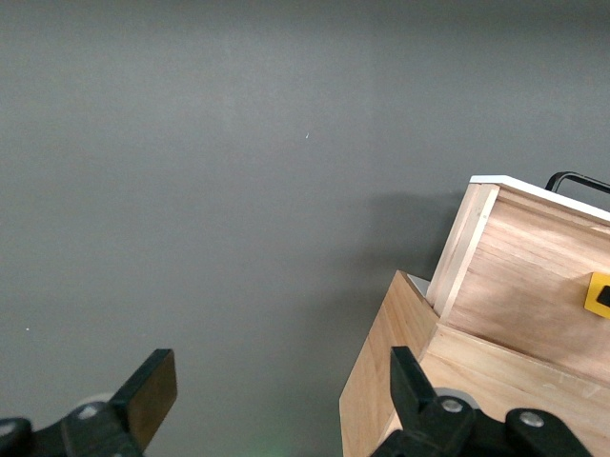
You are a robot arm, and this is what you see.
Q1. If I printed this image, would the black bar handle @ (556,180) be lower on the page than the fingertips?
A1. No.

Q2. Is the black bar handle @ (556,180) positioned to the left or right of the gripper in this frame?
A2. Confirmed: right.

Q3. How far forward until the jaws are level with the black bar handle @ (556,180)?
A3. Approx. 11 in.

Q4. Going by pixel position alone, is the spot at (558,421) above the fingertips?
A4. No.

